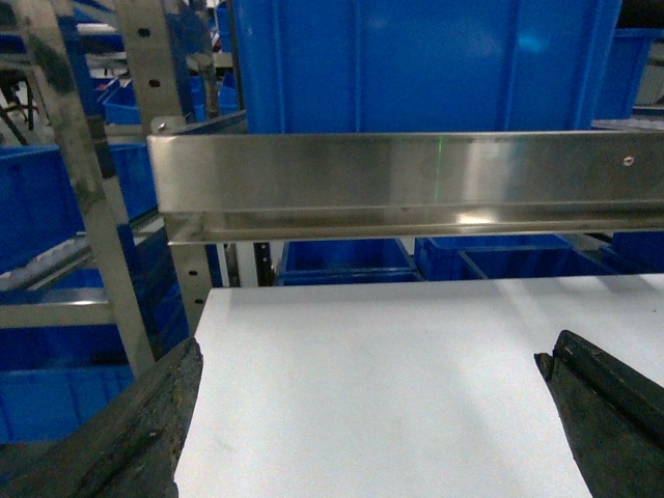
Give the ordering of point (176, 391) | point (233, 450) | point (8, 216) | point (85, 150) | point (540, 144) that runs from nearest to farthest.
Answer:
1. point (176, 391)
2. point (233, 450)
3. point (540, 144)
4. point (85, 150)
5. point (8, 216)

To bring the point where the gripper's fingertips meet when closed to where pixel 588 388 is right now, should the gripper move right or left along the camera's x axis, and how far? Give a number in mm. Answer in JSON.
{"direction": "right", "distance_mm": 43}

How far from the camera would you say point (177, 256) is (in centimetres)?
56.4

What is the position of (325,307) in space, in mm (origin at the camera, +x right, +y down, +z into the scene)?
(-19, 54, 458)

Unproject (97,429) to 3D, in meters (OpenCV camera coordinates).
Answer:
(-0.041, 0.029, 0.070)

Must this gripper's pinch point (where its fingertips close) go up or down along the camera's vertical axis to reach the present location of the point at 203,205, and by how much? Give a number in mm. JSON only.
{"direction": "up", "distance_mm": 71}

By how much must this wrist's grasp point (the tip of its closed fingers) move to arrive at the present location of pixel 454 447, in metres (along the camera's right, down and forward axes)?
(0.075, 0.119, 0.212)

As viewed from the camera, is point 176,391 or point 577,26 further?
point 577,26

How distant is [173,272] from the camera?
0.708 meters

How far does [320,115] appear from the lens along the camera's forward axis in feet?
1.249

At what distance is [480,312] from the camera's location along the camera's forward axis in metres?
0.450

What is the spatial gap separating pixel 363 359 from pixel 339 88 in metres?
0.247

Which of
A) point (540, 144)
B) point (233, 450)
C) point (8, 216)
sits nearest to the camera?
point (233, 450)

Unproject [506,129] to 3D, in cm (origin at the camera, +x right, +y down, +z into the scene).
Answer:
(15.4, -12.1, 39.1)

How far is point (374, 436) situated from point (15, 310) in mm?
524

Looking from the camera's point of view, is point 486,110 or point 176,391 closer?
point 176,391

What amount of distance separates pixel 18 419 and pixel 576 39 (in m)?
1.109

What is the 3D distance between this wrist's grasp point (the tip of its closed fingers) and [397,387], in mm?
282

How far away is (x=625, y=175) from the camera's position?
404mm

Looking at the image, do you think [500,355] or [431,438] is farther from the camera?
[500,355]

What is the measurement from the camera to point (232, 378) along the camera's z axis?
1.204ft

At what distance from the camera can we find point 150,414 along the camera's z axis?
0.249ft

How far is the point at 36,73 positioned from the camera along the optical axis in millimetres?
431

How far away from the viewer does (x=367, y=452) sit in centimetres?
30.9

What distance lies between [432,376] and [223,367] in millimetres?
187

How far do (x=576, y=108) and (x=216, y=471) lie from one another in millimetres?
432

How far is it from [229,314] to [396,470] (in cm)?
23.3
